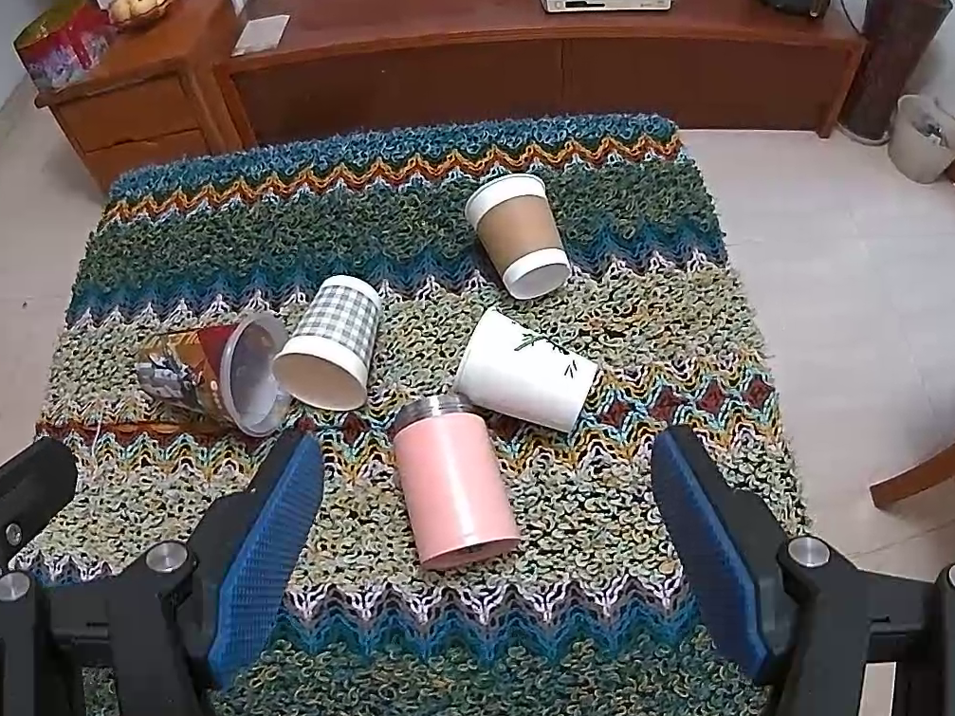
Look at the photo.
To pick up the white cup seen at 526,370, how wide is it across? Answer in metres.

0.056 m

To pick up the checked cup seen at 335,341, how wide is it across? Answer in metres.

0.060 m

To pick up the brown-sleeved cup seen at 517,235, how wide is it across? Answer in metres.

0.061 m

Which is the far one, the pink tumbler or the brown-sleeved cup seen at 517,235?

the brown-sleeved cup

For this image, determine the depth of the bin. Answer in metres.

1.335 m

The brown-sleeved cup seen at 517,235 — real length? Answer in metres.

0.100 m

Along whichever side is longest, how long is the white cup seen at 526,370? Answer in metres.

0.087 m

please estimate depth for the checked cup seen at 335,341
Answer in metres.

0.393 m

